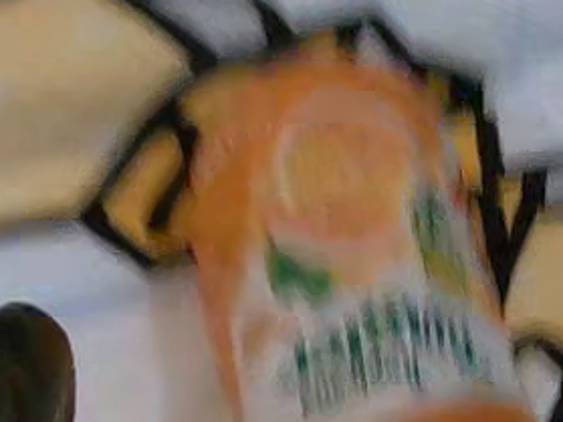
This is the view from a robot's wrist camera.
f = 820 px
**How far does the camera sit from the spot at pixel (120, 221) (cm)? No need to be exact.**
17 cm.

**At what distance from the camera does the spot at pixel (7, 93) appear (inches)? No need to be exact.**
7 in.

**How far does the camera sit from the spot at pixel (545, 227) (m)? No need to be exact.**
0.19 m.

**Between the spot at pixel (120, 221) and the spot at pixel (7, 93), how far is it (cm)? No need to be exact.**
4 cm.

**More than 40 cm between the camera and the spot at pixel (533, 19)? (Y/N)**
N.

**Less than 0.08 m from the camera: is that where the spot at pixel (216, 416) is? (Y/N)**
N.

